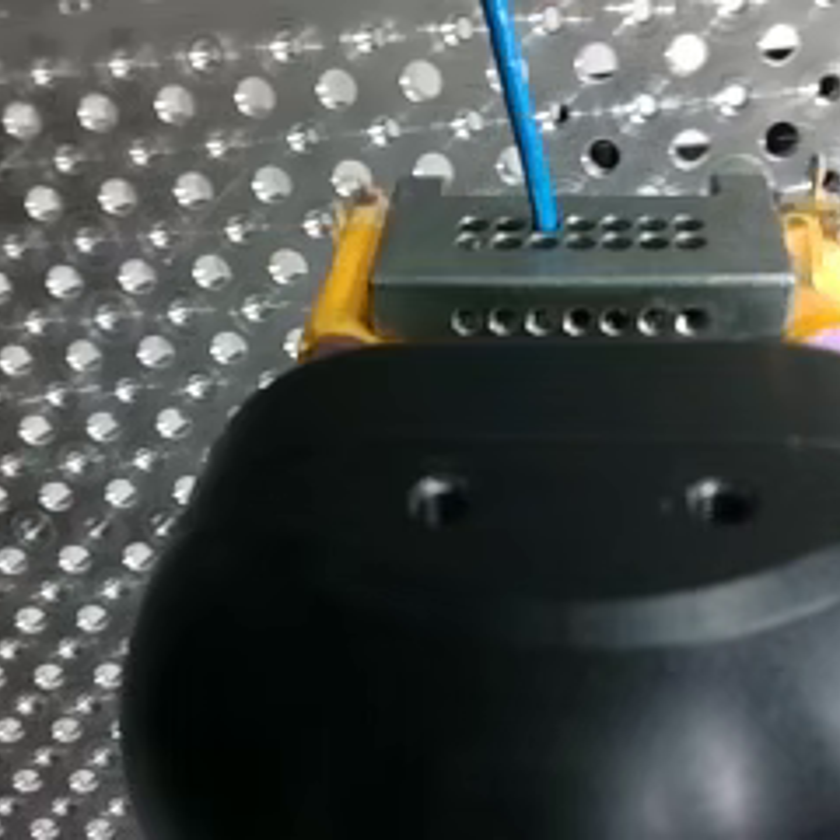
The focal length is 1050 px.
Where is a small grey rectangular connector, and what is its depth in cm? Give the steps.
Location: (663, 267)
Opposite edges: (379, 257), (789, 257)
Span in the image = 789 - 379 = 410 px
Real span ≈ 4.8 cm
Distance = focal length × real span / span in the image = 1050 × 4.8 / 410 = 12.3 cm
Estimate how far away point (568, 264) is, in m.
0.121
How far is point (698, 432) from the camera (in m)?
0.082
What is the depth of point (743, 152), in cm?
24.0
